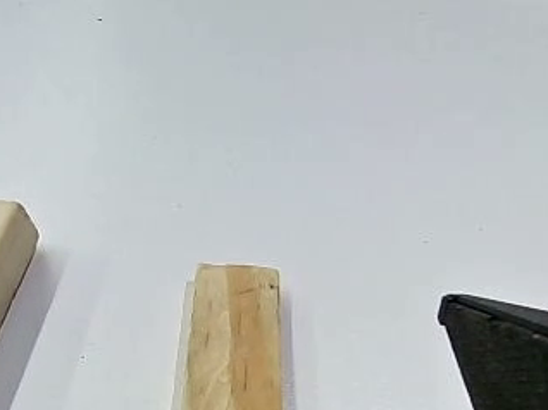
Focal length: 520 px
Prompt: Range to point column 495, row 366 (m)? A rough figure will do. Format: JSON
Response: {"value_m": 0.09}

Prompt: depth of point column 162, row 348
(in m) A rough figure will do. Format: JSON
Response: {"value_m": 0.14}

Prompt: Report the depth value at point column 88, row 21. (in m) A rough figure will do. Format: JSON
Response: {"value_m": 0.25}

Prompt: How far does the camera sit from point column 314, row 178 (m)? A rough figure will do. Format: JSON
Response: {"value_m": 0.20}

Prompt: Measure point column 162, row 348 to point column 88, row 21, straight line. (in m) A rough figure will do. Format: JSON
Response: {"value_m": 0.18}

